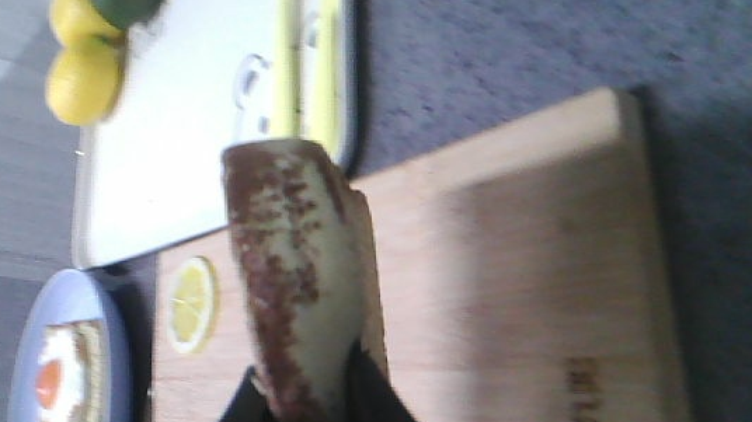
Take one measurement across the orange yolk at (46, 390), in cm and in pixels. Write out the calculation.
Physical size ~ 3.5 cm
Edge pixels: (43, 406), (52, 361)
Size in pixels = sqrt((52 - 43)**2 + (406 - 361)**2) = 46 px
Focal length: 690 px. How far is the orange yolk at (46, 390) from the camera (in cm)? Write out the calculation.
Distance = focal length * physical size / size in pixels = 690 * 3.5 / 46 = 52.5 cm
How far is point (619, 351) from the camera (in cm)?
20.7
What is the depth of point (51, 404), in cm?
53.2
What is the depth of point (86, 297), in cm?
56.7
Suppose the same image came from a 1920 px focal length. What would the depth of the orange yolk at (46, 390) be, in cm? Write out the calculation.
Distance = focal length * physical size / size in pixels = 1920 * 3.5 / 46 = 146.1 cm
